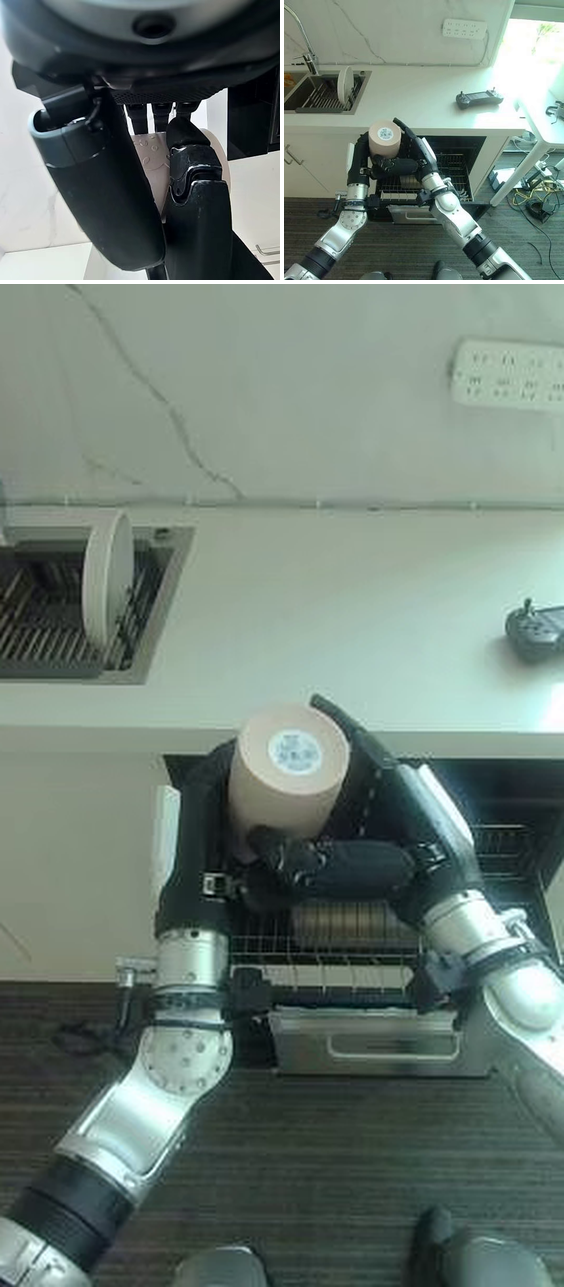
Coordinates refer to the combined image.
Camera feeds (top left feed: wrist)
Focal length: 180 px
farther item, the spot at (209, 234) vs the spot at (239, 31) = spot at (209, 234)
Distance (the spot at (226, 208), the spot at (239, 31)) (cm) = 7
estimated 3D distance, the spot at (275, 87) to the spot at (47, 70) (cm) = 44
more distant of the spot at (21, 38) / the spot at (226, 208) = spot at (226, 208)
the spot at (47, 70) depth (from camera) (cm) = 5
